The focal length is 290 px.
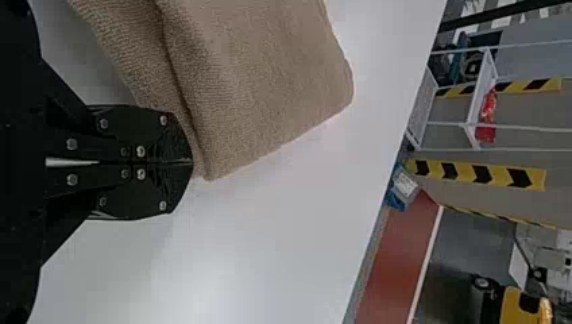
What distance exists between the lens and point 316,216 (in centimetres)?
34.2

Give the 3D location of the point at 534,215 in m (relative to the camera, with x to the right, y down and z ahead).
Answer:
(1.651, 0.368, 1.958)

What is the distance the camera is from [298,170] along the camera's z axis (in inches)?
12.51

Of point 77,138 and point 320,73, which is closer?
point 77,138

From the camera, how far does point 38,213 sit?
100 millimetres

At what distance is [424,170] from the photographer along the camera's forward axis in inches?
82.34

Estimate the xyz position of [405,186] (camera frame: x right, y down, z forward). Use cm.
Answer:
(76.0, 17.3, 193.2)

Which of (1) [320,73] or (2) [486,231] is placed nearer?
(1) [320,73]

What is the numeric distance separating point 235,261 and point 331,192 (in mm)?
143

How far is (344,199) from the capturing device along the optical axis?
1.236ft

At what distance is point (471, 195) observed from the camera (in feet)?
6.844

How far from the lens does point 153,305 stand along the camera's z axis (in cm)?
22.4

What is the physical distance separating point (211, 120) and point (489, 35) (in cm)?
269.1

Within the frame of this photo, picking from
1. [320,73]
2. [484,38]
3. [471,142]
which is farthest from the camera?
[484,38]

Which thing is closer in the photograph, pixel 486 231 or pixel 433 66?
pixel 433 66

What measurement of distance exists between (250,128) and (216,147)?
31 millimetres

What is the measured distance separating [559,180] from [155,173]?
205.5cm

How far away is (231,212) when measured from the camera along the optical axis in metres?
0.264

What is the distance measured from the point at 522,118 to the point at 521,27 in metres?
0.717

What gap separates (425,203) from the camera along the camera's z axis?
247.4 centimetres

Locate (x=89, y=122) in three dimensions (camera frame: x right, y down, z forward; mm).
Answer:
(-91, -17, 131)

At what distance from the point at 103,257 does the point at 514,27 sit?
2.724 meters

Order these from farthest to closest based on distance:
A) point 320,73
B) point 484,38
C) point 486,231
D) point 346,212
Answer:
1. point 486,231
2. point 484,38
3. point 346,212
4. point 320,73
